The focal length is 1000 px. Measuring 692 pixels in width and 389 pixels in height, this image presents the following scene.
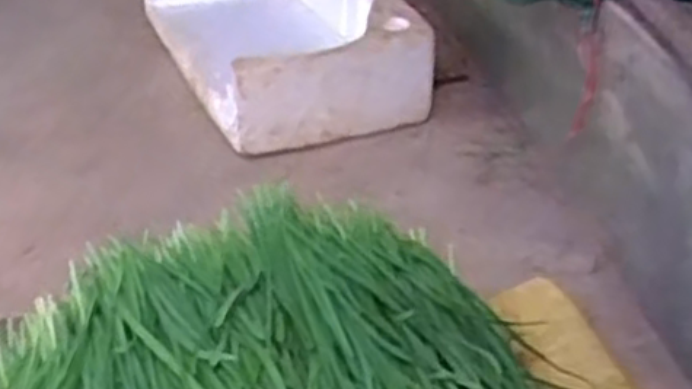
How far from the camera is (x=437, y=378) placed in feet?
2.926

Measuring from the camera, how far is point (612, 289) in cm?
134.0

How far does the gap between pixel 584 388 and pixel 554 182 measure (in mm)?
471

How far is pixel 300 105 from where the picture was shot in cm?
157.4

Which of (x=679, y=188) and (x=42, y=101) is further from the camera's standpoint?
(x=42, y=101)

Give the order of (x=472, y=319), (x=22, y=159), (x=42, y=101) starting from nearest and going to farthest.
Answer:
(x=472, y=319), (x=22, y=159), (x=42, y=101)

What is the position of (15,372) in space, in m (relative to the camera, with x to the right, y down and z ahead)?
(-0.357, 0.192, 1.054)

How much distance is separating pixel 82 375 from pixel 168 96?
2.906ft

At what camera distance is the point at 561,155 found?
1.492 metres

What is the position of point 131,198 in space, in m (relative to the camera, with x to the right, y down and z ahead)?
(-0.350, 0.007, 1.606)

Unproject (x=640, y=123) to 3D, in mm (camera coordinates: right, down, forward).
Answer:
(368, -90, 1289)

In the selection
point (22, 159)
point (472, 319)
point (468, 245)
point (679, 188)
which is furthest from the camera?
point (22, 159)

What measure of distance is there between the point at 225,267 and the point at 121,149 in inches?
27.15

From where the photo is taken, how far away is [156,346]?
2.874ft

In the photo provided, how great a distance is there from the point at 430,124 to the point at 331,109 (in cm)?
20.7

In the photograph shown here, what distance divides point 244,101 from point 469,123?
1.341 ft

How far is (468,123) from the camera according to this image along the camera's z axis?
1711 mm

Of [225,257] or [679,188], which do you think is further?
[679,188]

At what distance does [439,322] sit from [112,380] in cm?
31.8

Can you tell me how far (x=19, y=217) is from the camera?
149.7 centimetres

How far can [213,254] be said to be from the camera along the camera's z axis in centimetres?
103.6

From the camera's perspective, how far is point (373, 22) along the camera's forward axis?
1.747 metres

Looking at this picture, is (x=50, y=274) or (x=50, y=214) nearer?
(x=50, y=274)
